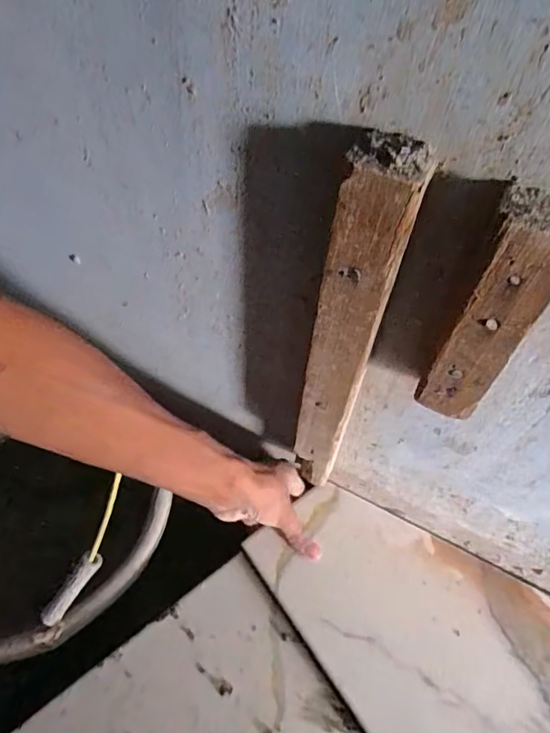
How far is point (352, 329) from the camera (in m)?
0.328
